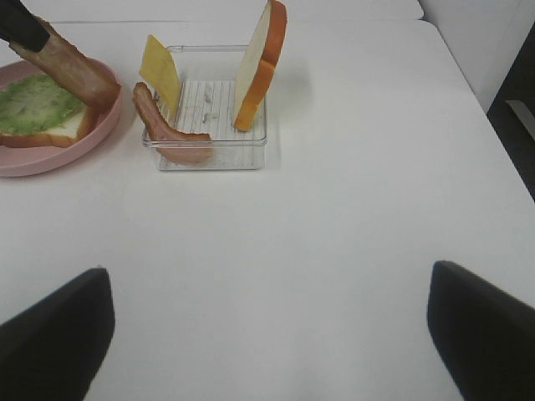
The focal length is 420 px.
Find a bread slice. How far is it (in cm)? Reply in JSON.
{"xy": [261, 58], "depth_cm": 43.8}
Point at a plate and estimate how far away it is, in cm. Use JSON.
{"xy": [19, 162], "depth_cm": 47.9}
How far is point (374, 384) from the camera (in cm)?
32.7
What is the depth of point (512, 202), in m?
0.45
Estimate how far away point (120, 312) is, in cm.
36.8
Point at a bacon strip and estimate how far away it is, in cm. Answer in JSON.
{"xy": [58, 58], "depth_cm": 45.2}
